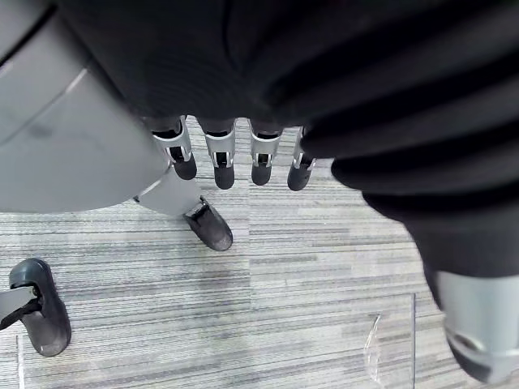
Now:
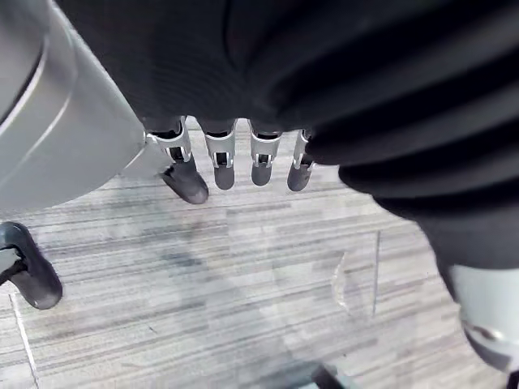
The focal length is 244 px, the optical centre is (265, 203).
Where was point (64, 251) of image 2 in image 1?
[81, 293]
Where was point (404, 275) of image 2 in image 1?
[446, 349]
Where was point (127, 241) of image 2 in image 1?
[145, 287]
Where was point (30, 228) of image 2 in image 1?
[52, 266]
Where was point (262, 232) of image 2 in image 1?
[286, 286]
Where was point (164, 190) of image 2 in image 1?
[188, 235]
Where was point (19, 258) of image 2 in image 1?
[35, 296]
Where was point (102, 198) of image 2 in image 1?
[127, 240]
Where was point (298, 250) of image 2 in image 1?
[325, 309]
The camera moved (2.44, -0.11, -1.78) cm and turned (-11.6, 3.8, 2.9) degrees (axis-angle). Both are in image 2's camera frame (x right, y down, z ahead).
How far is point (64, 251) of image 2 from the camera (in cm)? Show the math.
Same point in image 1: (81, 293)
Lens distortion: small
Without the rotation = (81, 293) rotated by (11.6, -3.8, -2.9) degrees = (69, 253)
Shift in x = 69 - 64 = 5 px, too small to triangulate
Depth by eye ≈ 46.4 cm
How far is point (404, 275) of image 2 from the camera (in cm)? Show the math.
Same point in image 1: (446, 349)
Lens distortion: small
Without the rotation = (446, 349) rotated by (11.6, -3.8, -2.9) degrees = (413, 276)
Shift in x = 413 - 404 = 9 px, too small to triangulate
Depth by eye ≈ 81.1 cm
